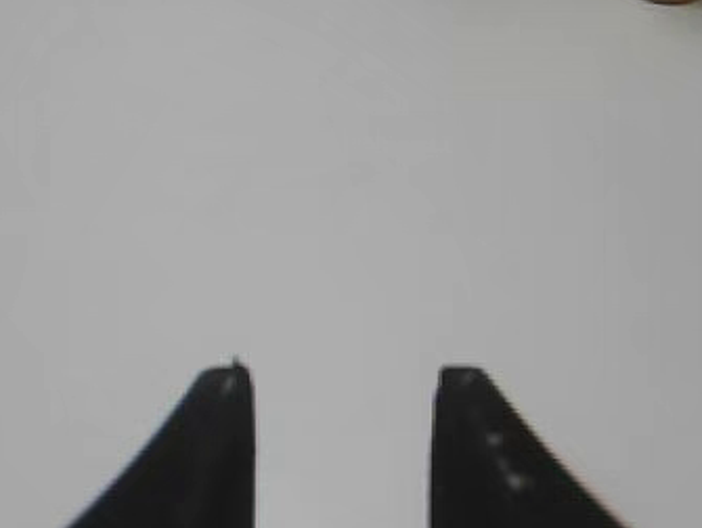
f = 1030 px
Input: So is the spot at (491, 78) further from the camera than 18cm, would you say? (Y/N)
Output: Y
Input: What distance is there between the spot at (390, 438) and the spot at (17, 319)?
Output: 14.2cm
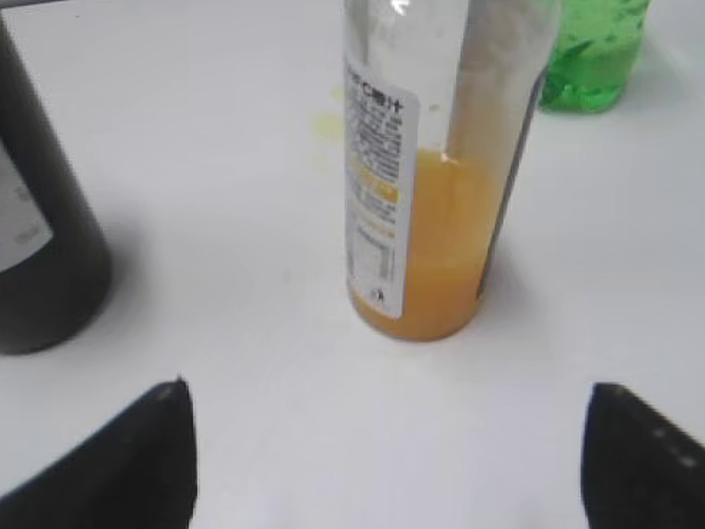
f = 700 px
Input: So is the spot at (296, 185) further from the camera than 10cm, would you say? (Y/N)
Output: Y
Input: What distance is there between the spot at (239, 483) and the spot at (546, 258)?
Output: 13.0cm
